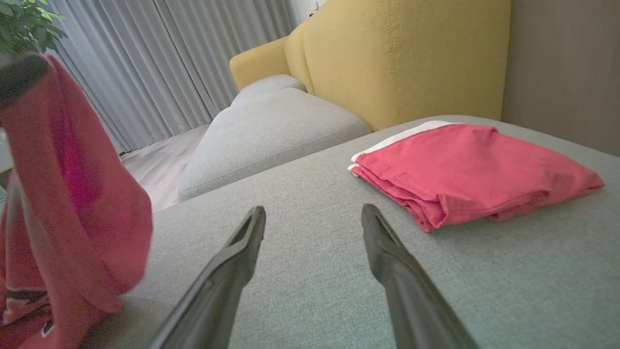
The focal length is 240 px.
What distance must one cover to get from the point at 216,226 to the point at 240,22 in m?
3.591

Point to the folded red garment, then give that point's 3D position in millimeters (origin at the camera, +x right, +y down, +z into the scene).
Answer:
[465, 164], at (138, -27, 210)

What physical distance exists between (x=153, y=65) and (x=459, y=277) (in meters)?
3.995

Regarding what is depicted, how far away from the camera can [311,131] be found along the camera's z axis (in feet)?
2.076

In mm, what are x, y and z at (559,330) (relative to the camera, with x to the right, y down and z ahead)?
(139, 76, 126)

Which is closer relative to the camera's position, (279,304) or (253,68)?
(279,304)

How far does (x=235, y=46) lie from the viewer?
10.200 ft

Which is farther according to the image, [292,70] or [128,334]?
[292,70]

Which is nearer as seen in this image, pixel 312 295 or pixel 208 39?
pixel 312 295

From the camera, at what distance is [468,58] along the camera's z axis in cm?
50.4

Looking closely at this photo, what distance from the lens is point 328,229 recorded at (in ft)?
0.777

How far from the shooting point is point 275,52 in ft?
8.027

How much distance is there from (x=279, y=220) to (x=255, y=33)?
359.3 cm

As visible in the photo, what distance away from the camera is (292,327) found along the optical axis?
0.551 ft

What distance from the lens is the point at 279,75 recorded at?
2.364 metres

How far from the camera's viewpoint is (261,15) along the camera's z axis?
3.001 m

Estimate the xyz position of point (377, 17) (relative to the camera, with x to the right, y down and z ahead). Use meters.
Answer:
(0.139, -0.369, 0.489)

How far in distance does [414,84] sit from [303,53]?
3.888 feet
